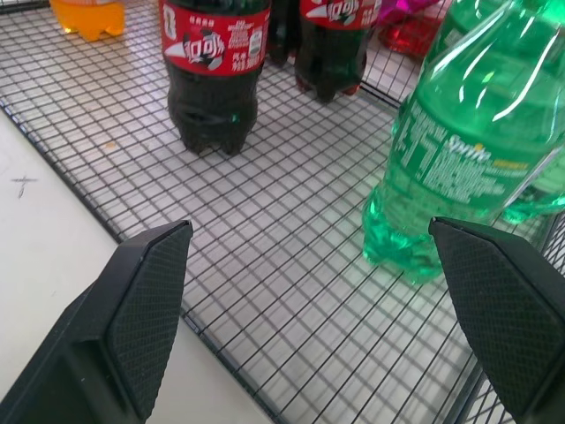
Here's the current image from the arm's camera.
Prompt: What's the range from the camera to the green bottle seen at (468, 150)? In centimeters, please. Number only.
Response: 13.4

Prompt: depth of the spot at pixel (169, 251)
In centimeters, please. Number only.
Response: 8.5

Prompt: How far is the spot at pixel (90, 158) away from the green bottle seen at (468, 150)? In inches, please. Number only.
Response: 8.7

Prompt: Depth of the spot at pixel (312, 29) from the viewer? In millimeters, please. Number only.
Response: 265

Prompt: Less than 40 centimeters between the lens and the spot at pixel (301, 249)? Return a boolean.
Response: True

